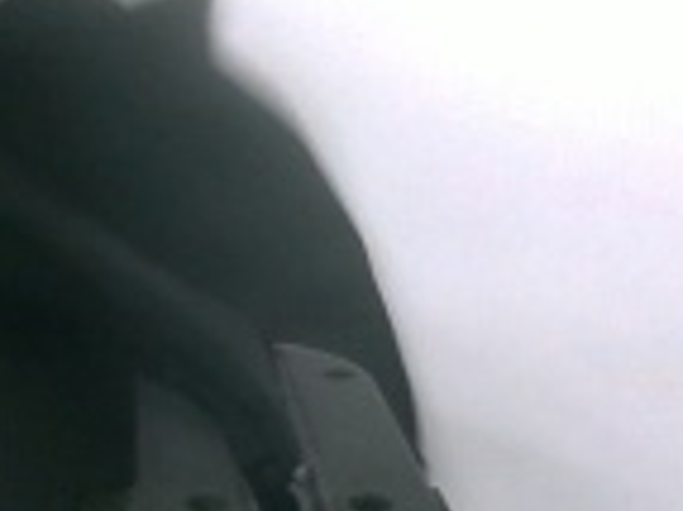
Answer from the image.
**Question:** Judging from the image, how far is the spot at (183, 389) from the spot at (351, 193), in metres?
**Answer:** 0.151 m or so.

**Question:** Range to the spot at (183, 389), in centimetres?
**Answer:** I'd estimate 10.3 cm.

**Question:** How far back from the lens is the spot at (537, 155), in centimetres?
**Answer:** The camera is 24.9 cm from the spot at (537, 155).

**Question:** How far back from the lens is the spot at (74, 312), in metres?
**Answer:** 0.122 m or so.

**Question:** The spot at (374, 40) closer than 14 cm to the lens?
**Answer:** No.

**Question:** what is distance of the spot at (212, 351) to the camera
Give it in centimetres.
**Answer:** 10.8 cm.

